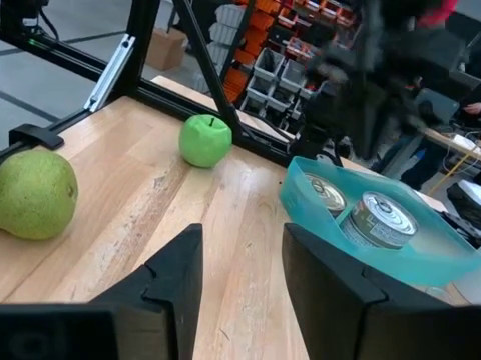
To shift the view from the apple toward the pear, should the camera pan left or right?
left

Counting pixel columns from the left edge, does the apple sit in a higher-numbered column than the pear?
yes

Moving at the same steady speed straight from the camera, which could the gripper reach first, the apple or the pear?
the pear

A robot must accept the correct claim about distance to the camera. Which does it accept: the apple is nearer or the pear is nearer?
the pear is nearer

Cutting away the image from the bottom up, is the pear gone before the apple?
yes

